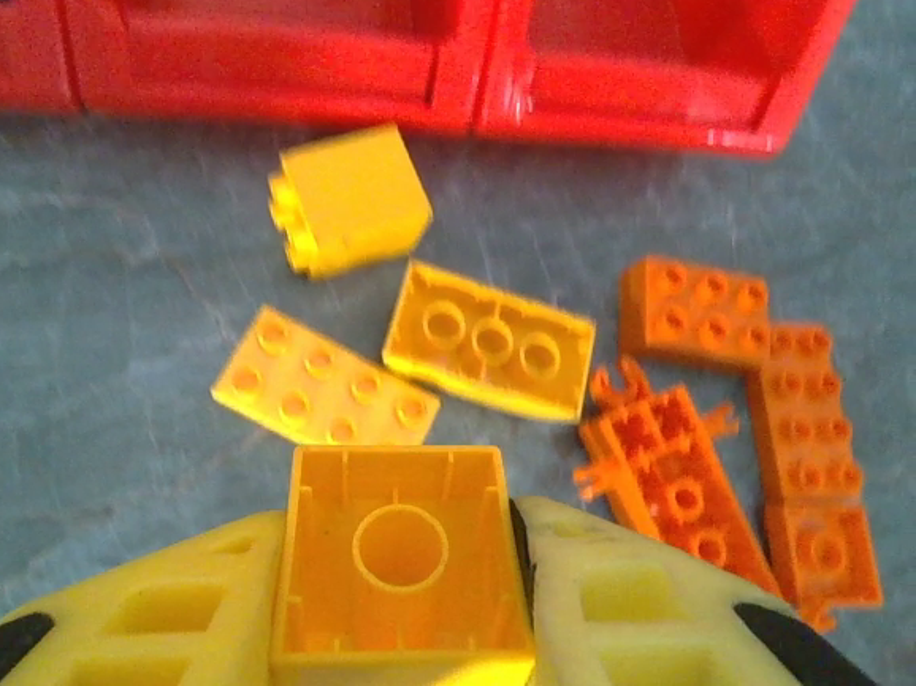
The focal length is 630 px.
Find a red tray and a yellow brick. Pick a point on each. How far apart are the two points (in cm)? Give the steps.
Red tray: at (682, 37), depth ≈ 26.9 cm
Yellow brick: at (498, 349), depth ≈ 19.6 cm
Offset in the image plane ≈ 16.0 cm
Depth offset = 26.9 − 19.6 = 7.3 cm
Distance = √(offset in the image plane² + depth offset²) = √(16.0² + 7.3²) = 17.6 cm
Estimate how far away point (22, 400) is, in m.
0.18
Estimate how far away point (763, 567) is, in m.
0.19
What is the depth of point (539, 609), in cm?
6.2
